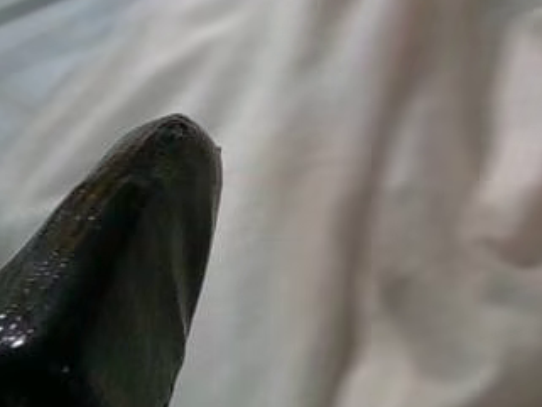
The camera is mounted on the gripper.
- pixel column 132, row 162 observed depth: 8.4 cm.
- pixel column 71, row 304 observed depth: 6.6 cm.
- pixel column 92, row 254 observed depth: 7.0 cm.
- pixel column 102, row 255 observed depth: 7.0 cm.
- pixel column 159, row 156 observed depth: 8.8 cm.
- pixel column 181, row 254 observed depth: 8.8 cm.
